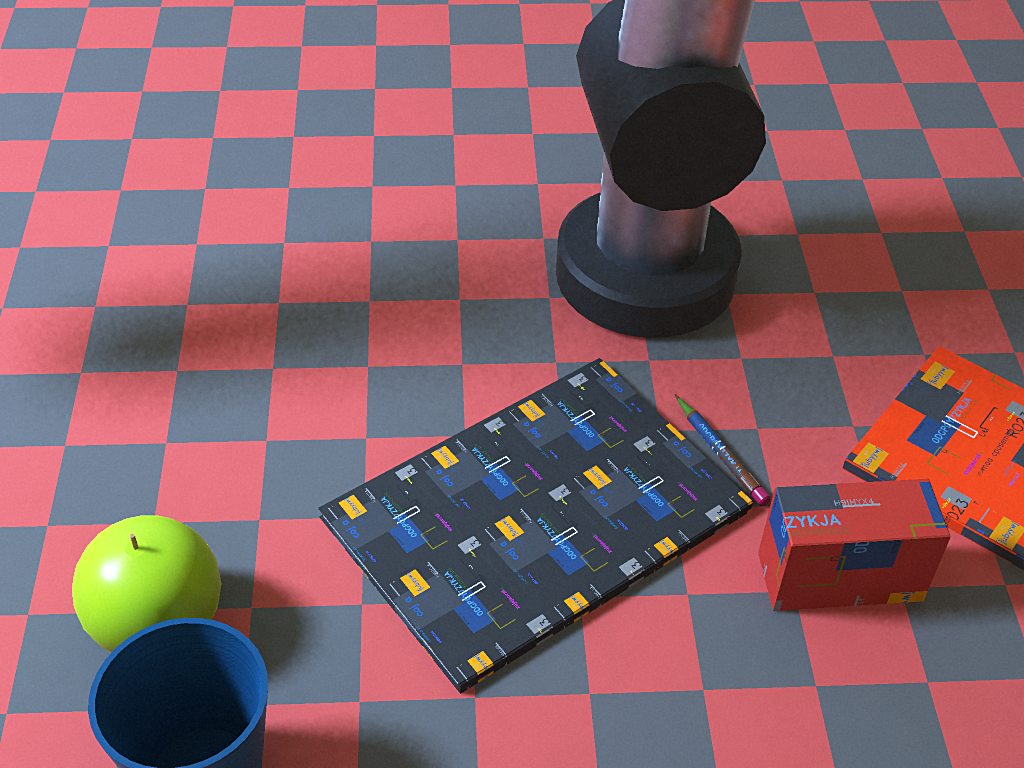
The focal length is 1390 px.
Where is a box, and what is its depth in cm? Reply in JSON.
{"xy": [852, 544], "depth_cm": 72.0}
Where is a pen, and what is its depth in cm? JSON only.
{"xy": [725, 454], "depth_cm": 82.6}
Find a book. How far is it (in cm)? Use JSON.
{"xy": [531, 520], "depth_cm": 78.7}
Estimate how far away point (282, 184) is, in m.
1.00
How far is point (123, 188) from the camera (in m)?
0.99
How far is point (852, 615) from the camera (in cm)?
76.0
